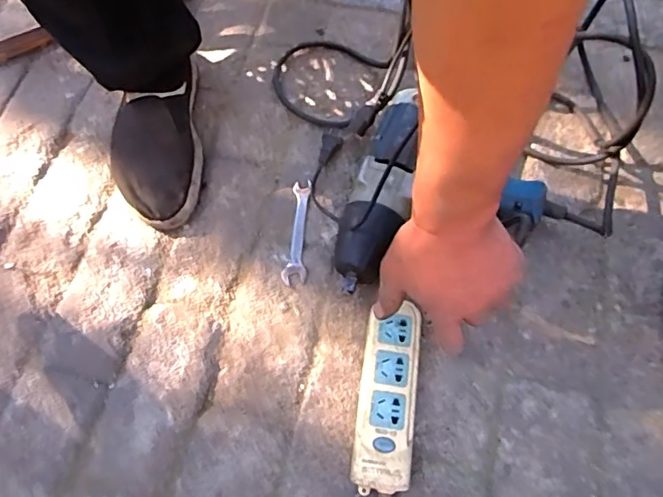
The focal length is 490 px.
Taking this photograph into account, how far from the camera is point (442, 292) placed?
0.42 m

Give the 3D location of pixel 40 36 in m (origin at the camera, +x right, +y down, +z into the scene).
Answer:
(-0.437, -0.318, 0.745)

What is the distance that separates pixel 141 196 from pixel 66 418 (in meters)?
0.26

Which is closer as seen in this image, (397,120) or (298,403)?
(298,403)

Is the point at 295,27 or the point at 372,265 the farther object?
the point at 295,27

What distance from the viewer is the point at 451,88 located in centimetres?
27.9

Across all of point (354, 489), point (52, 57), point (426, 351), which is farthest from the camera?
point (52, 57)

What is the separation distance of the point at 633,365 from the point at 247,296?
425mm

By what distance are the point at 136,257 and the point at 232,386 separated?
0.20 metres

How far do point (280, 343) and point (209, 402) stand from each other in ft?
0.32

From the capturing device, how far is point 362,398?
1.620ft

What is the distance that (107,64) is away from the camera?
534 mm

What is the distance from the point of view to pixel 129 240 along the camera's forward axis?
60.6cm

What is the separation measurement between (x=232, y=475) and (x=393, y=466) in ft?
0.53

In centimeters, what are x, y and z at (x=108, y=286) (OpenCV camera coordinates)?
(-26.1, 4.5, 57.7)

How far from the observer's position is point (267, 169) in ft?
2.11

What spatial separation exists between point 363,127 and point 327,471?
0.41 m

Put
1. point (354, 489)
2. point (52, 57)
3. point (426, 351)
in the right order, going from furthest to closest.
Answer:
point (52, 57) > point (426, 351) > point (354, 489)

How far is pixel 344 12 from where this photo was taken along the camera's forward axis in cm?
75.3

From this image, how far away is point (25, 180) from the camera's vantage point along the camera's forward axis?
0.65 meters

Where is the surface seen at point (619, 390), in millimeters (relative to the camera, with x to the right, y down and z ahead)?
(300, 149, 515)

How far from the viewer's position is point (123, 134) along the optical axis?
613mm

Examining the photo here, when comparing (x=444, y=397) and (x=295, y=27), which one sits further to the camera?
(x=295, y=27)
